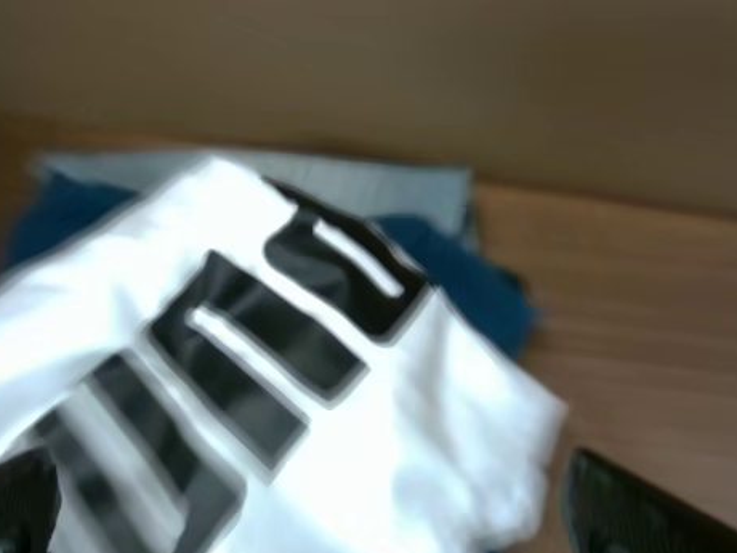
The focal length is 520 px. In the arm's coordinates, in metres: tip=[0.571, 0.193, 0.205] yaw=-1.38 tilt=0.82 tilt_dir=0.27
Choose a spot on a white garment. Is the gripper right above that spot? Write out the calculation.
White garment: pixel (402, 481)
Going straight down, the gripper lands at: (330, 480)
Error right in the picture ≈ 0.025 m
Error up in the picture ≈ -0.001 m
Picture right, in the arm's axes = (cos(yaw), sin(yaw)) = (cos(-1.38), sin(-1.38)) = (0.190, -0.982)
Picture up, in the arm's axes = (-sin(yaw), cos(yaw)) = (0.982, 0.190)
Move = error right × picture right + error up × picture up = 0.025 × (0.190, -0.982) + (-0.001) × (0.982, 0.190) = (0.004, -0.025) m
Target = tip + move = (0.571, 0.193) + (0.004, -0.025) = (0.575, 0.168) m
Length of the move = √(0.004² + (-0.025)²) = 0.025 m
Lined up (within 0.02 m)? 0.025 ≥ 0.02, so no
